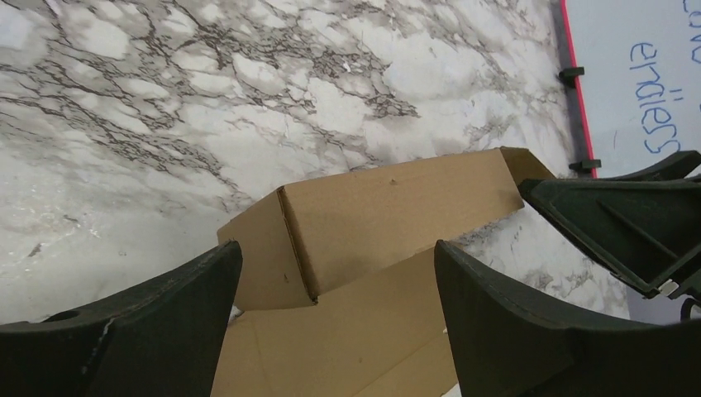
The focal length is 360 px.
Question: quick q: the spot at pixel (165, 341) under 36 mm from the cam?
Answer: Nope

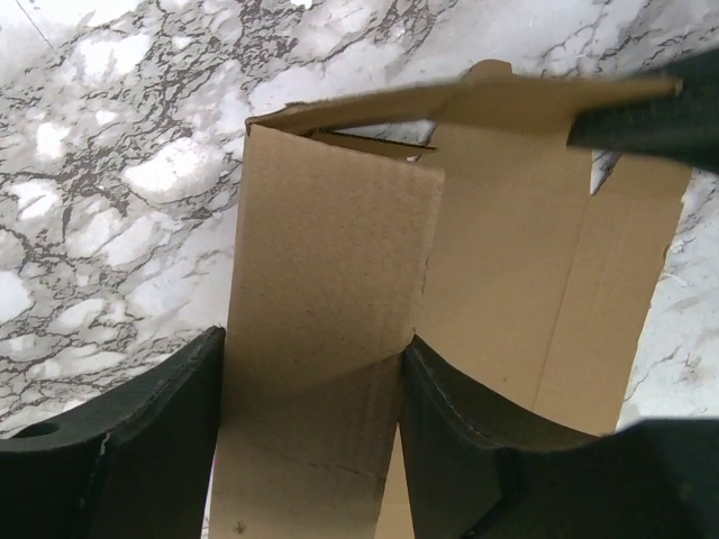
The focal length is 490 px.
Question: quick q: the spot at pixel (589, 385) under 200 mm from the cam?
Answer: Nope

